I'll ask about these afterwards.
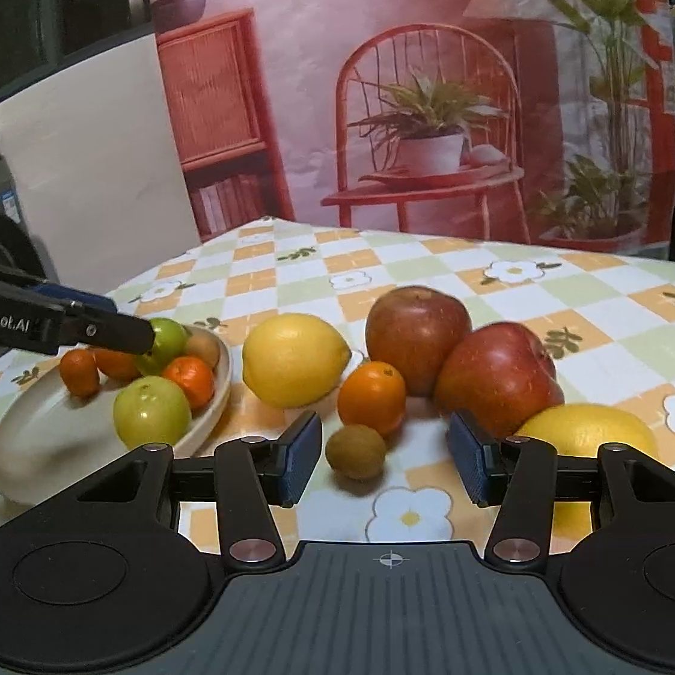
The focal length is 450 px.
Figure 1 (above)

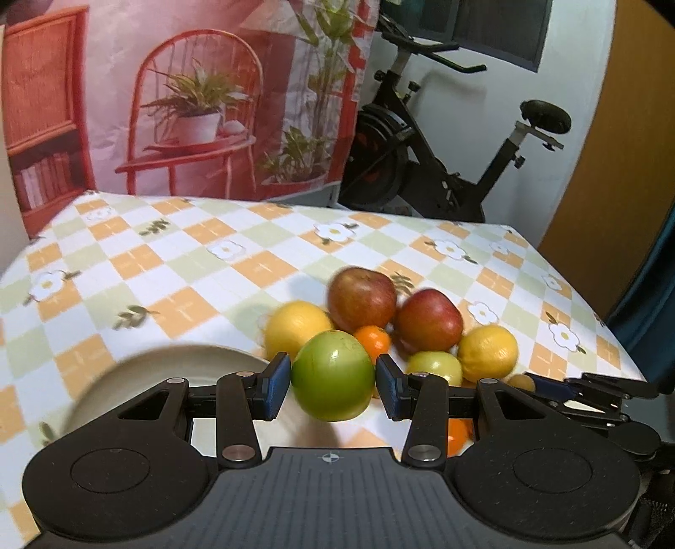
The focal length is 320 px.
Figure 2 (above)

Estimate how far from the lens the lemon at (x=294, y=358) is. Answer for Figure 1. 0.242 m
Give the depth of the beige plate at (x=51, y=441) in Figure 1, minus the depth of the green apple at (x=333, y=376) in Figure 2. 0.104 m
